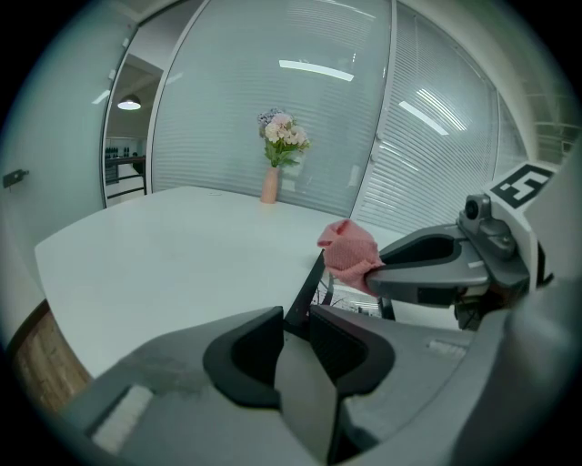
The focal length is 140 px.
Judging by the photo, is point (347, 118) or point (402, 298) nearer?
point (402, 298)

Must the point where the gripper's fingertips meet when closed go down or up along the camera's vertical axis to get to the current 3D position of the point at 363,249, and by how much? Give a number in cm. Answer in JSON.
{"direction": "up", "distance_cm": 3.9}

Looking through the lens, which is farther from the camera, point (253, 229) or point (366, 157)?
point (366, 157)

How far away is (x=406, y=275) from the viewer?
0.09m

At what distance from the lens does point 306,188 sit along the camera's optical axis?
541mm

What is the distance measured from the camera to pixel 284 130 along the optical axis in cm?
32.4

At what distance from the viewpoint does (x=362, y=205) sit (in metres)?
0.56

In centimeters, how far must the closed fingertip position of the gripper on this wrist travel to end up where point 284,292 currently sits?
3.8

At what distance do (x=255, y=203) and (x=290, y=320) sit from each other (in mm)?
400

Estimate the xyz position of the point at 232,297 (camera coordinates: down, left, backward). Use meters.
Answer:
(0.061, 0.059, -0.121)

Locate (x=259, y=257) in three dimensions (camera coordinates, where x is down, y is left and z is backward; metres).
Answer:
(0.032, 0.048, -0.191)

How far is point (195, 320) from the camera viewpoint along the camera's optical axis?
0.09m

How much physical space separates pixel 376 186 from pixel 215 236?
61.2cm

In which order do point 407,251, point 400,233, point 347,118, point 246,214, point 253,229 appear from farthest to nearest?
point 400,233 → point 347,118 → point 246,214 → point 253,229 → point 407,251

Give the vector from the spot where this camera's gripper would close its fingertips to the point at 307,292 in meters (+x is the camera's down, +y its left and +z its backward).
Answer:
(0.008, -0.007, -0.029)

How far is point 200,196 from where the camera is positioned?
403 millimetres

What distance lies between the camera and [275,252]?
21.0 centimetres

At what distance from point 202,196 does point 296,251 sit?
397 millimetres

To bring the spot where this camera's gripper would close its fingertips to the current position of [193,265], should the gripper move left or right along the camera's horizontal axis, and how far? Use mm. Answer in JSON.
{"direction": "left", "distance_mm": 128}

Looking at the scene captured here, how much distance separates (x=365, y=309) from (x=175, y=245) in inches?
10.31

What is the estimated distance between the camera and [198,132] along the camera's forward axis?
0.44 metres

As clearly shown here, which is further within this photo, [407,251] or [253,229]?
[253,229]

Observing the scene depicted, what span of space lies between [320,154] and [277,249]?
1.465ft

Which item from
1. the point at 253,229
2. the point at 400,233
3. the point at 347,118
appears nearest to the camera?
the point at 253,229

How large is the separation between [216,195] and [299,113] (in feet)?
1.43

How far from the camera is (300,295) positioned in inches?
5.22

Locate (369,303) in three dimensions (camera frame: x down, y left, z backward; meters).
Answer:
(0.080, -0.088, -0.137)
